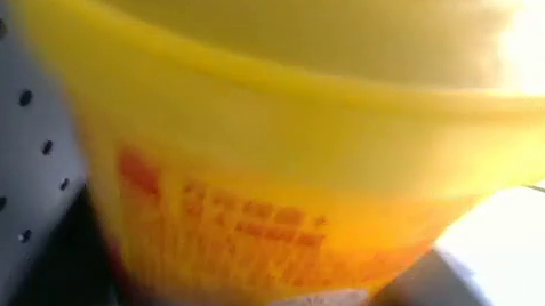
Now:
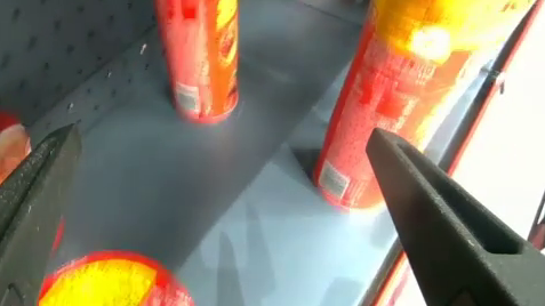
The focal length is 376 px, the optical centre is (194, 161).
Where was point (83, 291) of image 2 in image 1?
out of view
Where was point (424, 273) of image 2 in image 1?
on the gripper
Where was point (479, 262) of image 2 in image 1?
on the gripper
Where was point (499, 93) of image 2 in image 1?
out of view
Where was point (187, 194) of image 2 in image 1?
out of view
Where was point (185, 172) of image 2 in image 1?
out of view
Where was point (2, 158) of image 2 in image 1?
out of view
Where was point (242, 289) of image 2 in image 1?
out of view
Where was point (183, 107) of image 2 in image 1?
out of view
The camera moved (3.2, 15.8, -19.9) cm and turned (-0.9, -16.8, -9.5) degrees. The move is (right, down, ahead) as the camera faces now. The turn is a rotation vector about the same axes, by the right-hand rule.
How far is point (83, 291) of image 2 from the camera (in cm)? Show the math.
Match in image 1: out of view, so can't triangulate
Depth: about 18.6 cm
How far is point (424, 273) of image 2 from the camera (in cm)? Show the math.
Match in image 1: it moves with the camera, so can't triangulate
Depth: about 9.4 cm
